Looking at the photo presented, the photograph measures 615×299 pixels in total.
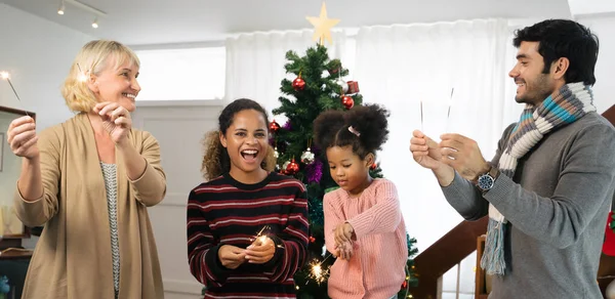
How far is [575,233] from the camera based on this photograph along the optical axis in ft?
4.95

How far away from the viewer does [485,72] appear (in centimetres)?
495

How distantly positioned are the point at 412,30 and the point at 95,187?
3790mm

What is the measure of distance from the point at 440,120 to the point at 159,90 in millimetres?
2829

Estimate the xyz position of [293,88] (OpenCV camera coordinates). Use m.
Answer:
(-0.07, -0.32, 3.21)

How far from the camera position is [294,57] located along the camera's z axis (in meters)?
3.27

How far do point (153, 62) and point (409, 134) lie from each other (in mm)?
2750

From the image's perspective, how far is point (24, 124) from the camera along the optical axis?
1568 mm

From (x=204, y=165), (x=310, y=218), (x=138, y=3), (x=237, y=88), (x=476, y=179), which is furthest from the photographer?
(x=237, y=88)

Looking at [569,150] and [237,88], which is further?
[237,88]

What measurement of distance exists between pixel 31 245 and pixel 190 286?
1426 millimetres

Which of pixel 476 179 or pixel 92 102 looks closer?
pixel 476 179

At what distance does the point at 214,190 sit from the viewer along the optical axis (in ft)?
7.02

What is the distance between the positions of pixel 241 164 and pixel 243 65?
3531 mm

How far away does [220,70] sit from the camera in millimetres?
5977

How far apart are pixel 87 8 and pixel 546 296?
4248 millimetres

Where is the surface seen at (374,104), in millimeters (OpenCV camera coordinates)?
(275, -183, 2482)

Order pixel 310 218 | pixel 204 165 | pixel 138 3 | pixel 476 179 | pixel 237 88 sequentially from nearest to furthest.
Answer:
pixel 476 179 < pixel 204 165 < pixel 310 218 < pixel 138 3 < pixel 237 88

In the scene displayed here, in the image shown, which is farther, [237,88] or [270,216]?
[237,88]

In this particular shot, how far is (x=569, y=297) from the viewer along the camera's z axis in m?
1.56

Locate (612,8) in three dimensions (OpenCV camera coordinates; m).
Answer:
(2.33, -1.08, 4.64)

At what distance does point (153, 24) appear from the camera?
207 inches

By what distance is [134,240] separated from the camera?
1.84 meters
